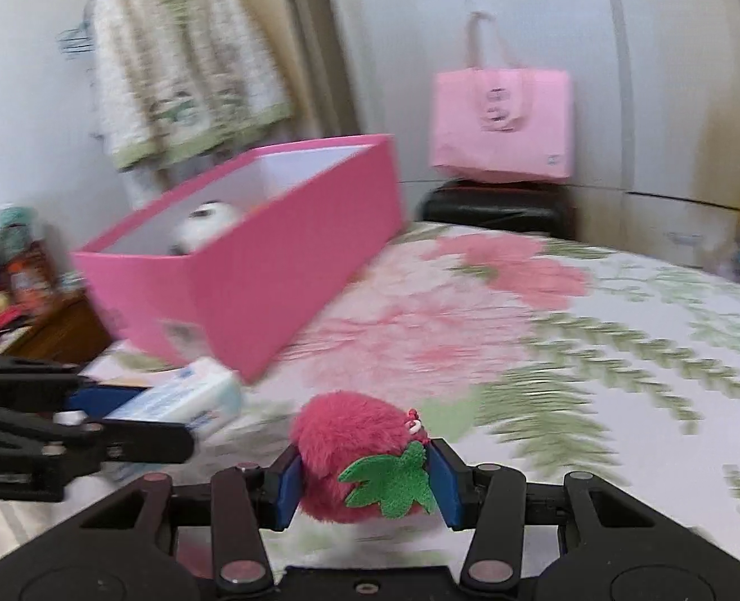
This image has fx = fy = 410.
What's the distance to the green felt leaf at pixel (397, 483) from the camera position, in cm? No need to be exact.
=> Estimated at 12 centimeters.
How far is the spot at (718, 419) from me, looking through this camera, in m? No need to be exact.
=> The spot at (718, 419) sits about 0.19 meters away.
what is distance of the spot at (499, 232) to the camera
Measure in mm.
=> That's 431 millimeters.
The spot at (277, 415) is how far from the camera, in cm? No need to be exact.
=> Approximately 26 centimeters.
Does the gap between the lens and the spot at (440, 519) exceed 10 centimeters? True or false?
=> True.
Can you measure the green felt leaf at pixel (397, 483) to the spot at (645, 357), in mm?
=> They're about 220 millimeters apart.
